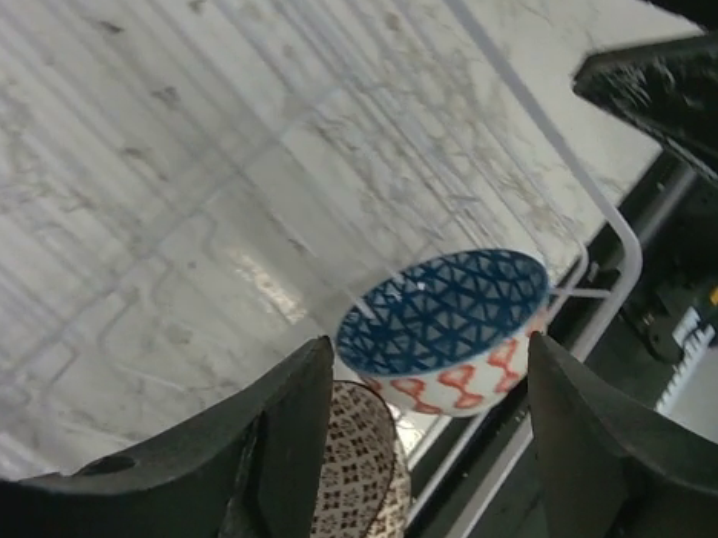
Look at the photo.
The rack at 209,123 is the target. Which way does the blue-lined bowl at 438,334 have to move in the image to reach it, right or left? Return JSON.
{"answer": "left"}
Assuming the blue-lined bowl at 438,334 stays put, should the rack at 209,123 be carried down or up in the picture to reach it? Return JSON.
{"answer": "down"}
